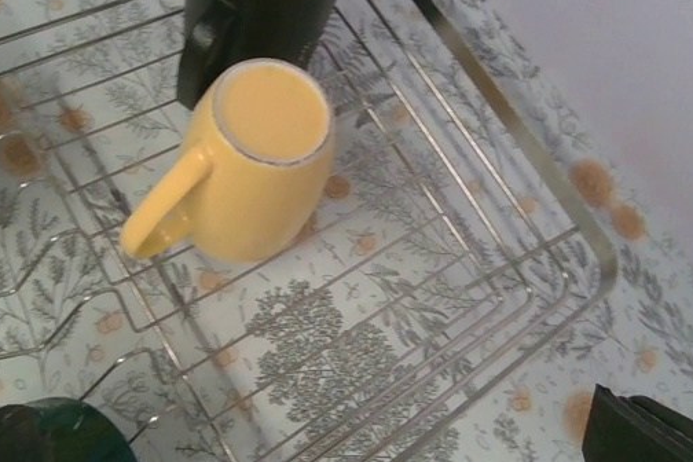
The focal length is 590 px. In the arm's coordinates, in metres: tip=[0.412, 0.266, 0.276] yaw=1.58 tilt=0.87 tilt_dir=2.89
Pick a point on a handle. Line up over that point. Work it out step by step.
Handle: at (154, 227)
Where the gripper would land: (201, 459)
Offset right in the image ≈ -0.036 m
Offset up in the image ≈ 0.102 m
Image right, in the arm's axes = (cos(yaw), sin(yaw)) = (cos(1.58), sin(1.58)) = (-0.009, 1.000)
Image up, in the arm's axes = (-sin(yaw), cos(yaw)) = (-1.000, -0.009)
Move = offset right × image right + offset up × image up = -0.036 × (-0.009, 1.000) + 0.102 × (-1.000, -0.009) = (-0.102, -0.037) m
New position = tip + move = (0.412, 0.266) + (-0.102, -0.037) = (0.310, 0.229) m
Length of the move = √((-0.102)² + (-0.037)²) = 0.109 m
Lined up already (within 0.02 m)? 0.109 ≥ 0.02, so no
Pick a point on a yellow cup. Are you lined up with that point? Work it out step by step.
Yellow cup: at (231, 200)
Where the gripper would land: (201, 459)
Offset right in the image ≈ -0.002 m
Offset up in the image ≈ 0.112 m
Image right, in the arm's axes = (cos(yaw), sin(yaw)) = (cos(1.58), sin(1.58)) = (-0.009, 1.000)
Image up, in the arm's axes = (-sin(yaw), cos(yaw)) = (-1.000, -0.009)
Move = offset right × image right + offset up × image up = -0.002 × (-0.009, 1.000) + 0.112 × (-1.000, -0.009) = (-0.112, -0.003) m
New position = tip + move = (0.412, 0.266) + (-0.112, -0.003) = (0.300, 0.263) m
Length of the move = √((-0.112)² + (-0.003)²) = 0.112 m
Lined up (within 0.02 m)? 0.112 ≥ 0.02, so no
